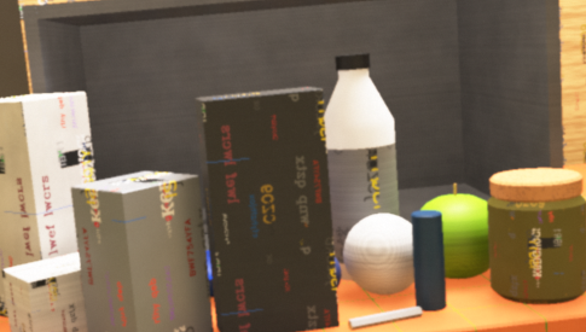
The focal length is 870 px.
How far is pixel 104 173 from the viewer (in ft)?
3.55

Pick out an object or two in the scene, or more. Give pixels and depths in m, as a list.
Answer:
- jar [538, 236]: 0.658 m
- box [143, 263]: 0.596 m

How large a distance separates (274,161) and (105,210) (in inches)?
4.94

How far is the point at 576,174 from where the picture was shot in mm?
679

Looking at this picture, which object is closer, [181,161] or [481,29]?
[481,29]

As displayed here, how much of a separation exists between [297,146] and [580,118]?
86.6cm

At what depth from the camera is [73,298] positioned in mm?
643

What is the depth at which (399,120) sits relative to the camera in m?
1.11

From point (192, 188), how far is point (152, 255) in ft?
0.19

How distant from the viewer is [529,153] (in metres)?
0.90

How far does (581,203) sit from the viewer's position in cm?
66.6

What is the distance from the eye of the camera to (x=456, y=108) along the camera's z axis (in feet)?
3.67

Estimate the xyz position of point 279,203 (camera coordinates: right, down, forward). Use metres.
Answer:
(-0.010, 0.027, 0.629)

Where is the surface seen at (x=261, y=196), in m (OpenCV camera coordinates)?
(-0.023, 0.022, 0.625)

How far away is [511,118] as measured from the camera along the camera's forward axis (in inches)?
37.09

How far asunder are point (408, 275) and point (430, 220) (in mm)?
61
